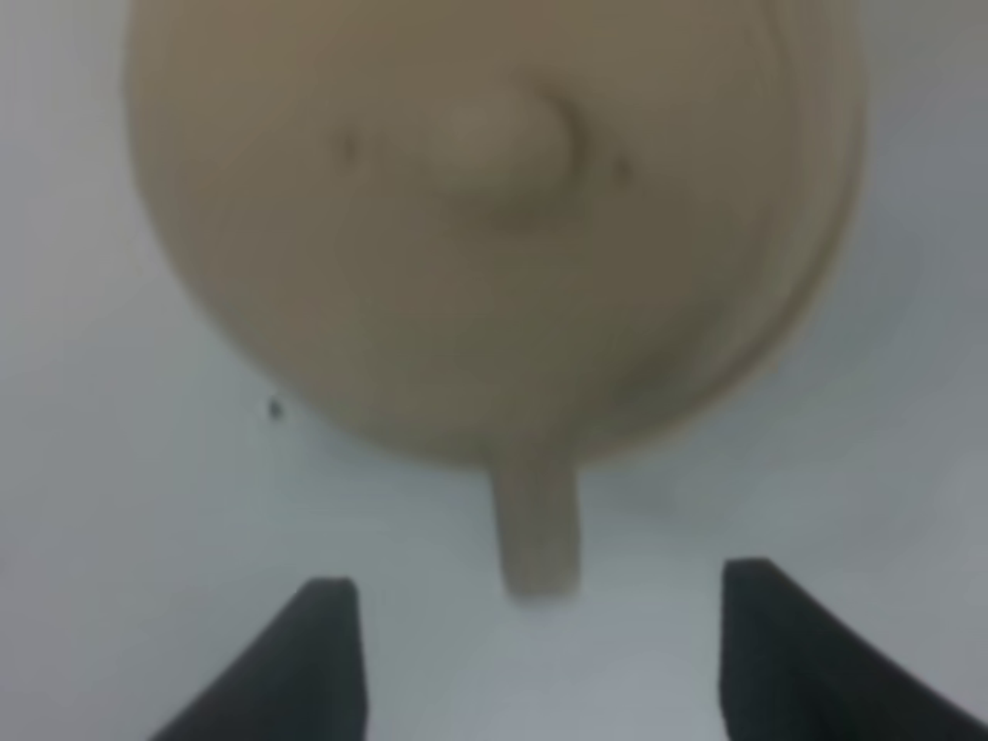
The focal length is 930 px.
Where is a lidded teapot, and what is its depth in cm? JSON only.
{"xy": [494, 203], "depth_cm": 15.4}
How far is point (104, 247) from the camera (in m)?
0.157
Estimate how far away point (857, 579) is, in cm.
16.9
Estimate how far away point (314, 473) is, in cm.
16.7
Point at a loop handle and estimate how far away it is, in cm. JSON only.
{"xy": [536, 533], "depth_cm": 16.9}
